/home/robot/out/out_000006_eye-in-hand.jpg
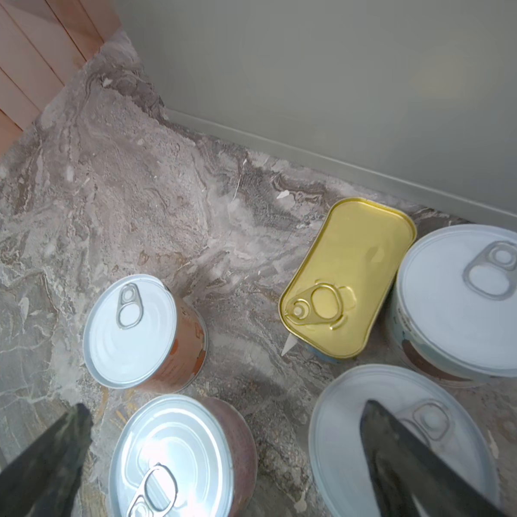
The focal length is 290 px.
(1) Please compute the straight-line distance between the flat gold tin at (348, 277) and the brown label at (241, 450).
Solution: 118 mm
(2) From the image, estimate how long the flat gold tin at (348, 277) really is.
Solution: 102 mm
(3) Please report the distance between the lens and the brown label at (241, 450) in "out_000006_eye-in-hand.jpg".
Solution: 171 mm
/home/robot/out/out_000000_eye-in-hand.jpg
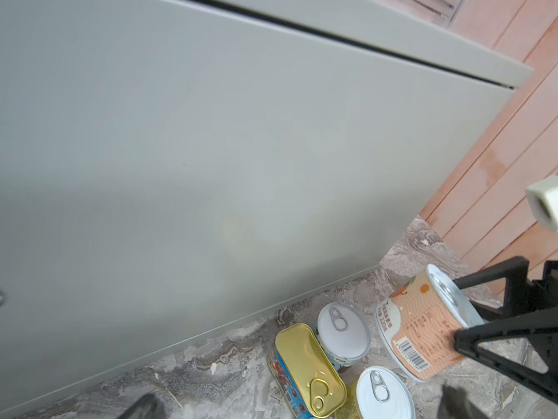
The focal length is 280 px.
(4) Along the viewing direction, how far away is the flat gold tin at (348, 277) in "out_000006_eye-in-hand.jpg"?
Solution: 184 mm
